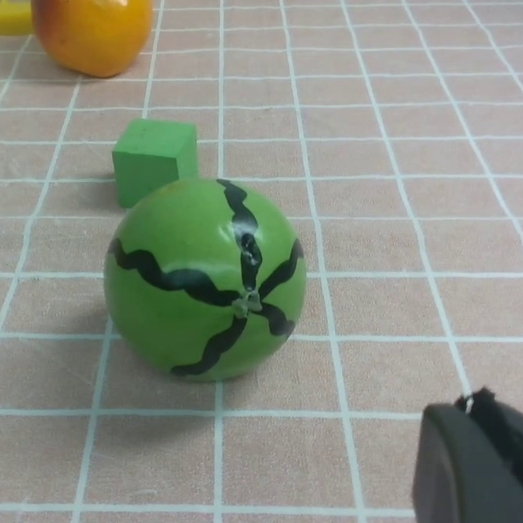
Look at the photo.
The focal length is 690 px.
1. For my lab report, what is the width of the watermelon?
73mm
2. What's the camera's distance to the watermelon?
227mm
